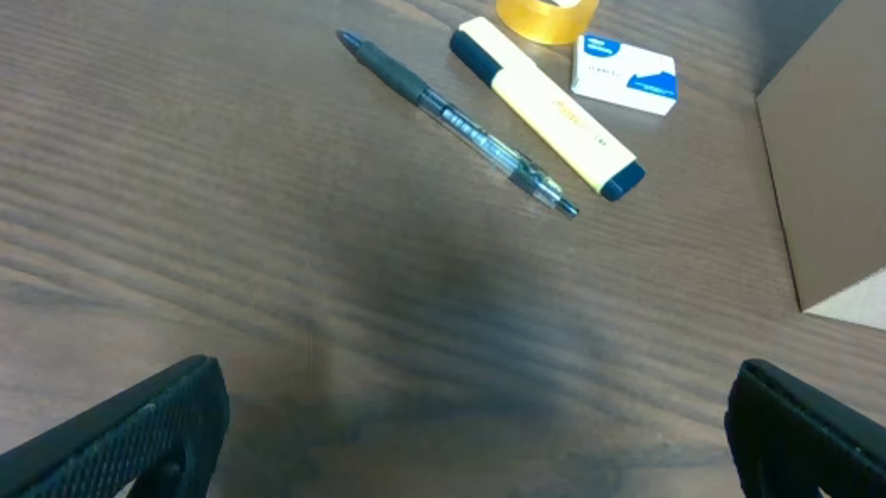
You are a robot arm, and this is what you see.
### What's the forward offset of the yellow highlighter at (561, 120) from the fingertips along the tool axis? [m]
0.17 m ahead.

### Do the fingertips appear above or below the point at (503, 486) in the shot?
The fingertips appear above the point at (503, 486) in the shot.

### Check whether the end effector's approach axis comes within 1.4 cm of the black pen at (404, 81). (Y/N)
N.

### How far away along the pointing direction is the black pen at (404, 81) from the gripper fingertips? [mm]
Approx. 181 mm.

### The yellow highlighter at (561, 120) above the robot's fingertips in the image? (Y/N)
Y.

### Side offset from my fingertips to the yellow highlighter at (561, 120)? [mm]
Roughly 41 mm right for the yellow highlighter at (561, 120).

